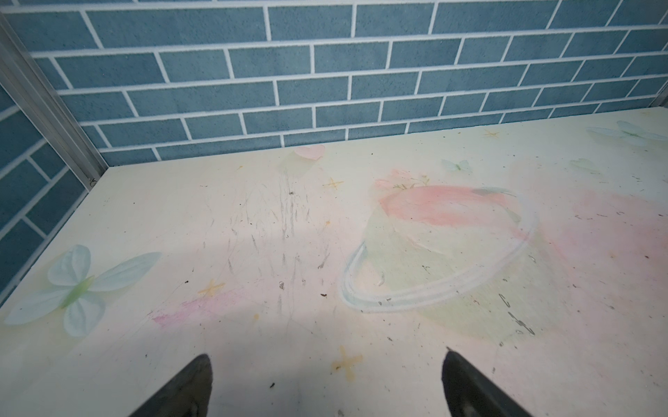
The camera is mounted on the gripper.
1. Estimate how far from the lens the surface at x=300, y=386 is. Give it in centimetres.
16.4
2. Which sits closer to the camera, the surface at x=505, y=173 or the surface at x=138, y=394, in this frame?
surface at x=138, y=394
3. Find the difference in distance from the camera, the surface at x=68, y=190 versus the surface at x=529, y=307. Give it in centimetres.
13.1
